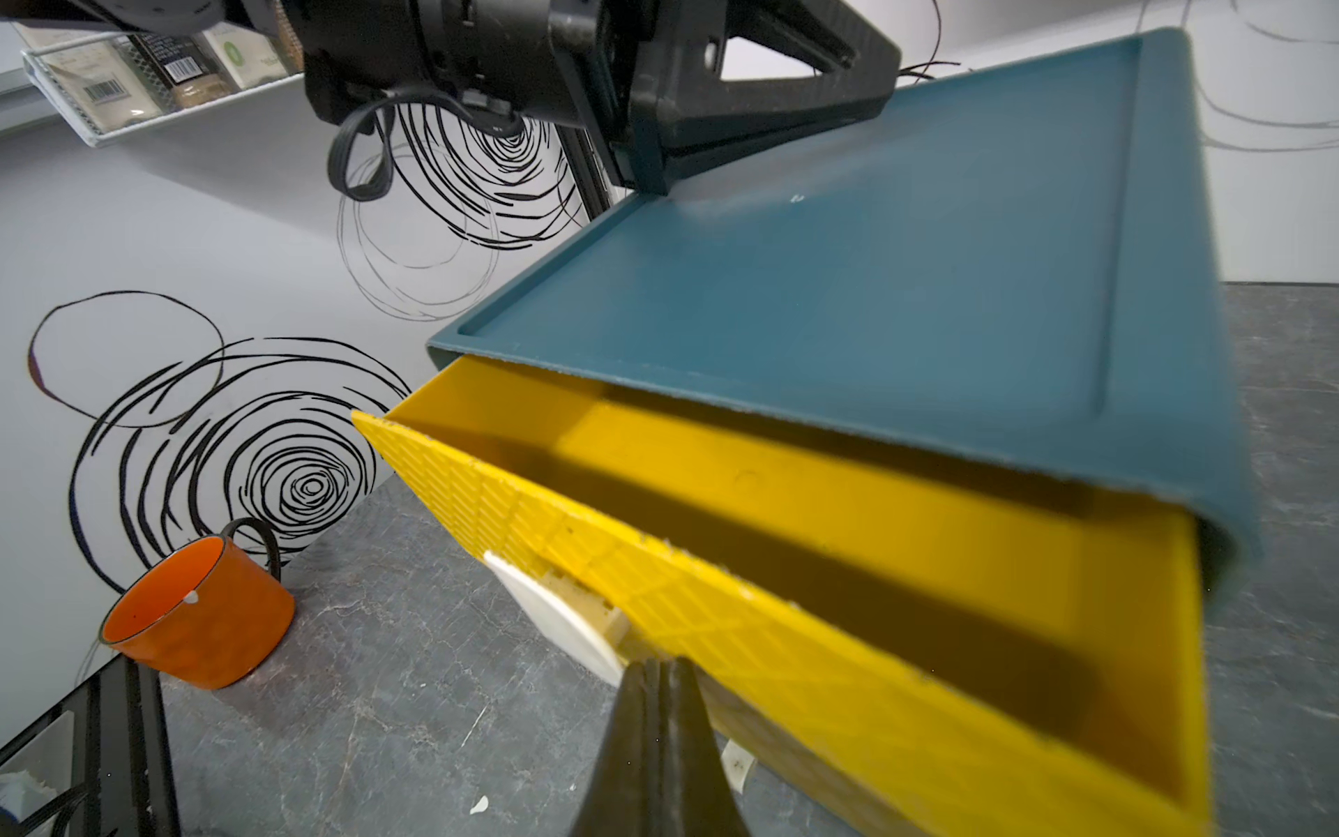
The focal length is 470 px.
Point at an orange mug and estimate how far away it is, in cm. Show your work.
Location: (202, 617)
Edge pixels: (166, 557), (249, 671)
Size in the image = sqrt((249 - 166)^2 + (671 - 557)^2) = 141 px
Actual size: about 11.5 cm
Distance from the camera = focal length * actual size / size in the image = 470 * 11.5 / 141 = 38.3 cm
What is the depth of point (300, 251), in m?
0.50
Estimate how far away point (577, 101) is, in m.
0.15
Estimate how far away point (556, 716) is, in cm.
28.5
